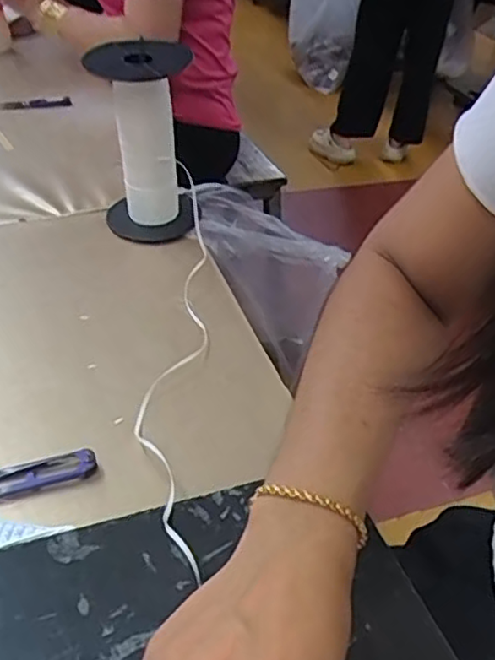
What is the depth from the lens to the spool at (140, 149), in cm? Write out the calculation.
Edges: (140, 39), (142, 244)
Actual span across the view: about 20.1 cm
Span in pixels = sqrt((142 - 140)^2 + (244 - 39)^2) = 205 px
Focal length: about 650 px
Distance = focal length * actual span / span in pixels = 650 * 20.1 / 205 = 63.7 cm
